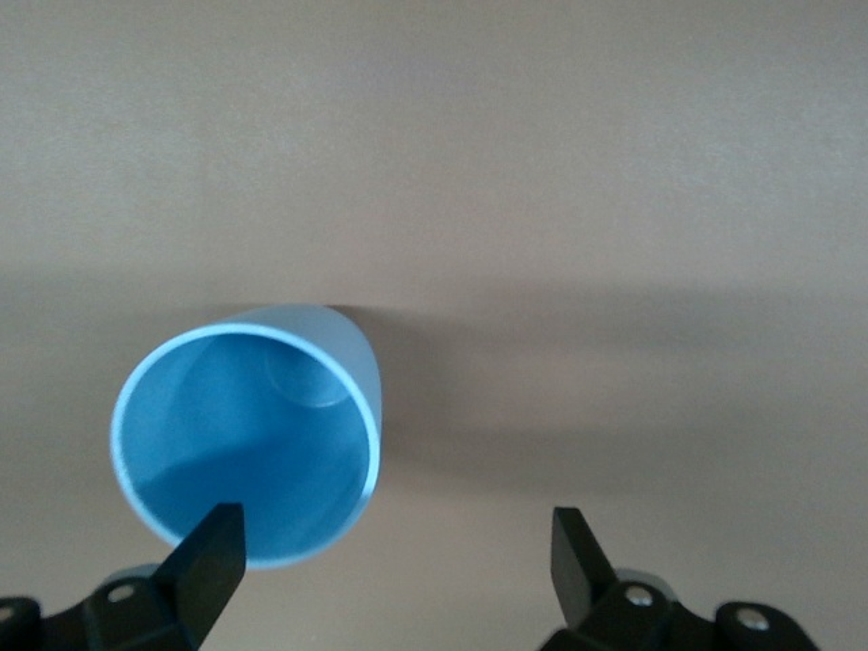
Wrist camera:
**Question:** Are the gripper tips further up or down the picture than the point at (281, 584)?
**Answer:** Up.

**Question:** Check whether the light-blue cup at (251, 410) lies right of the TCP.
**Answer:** No

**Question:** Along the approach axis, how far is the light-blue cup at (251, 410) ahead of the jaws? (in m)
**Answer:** Approximately 0.075 m.

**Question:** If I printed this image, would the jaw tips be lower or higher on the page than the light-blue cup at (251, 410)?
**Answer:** Lower.

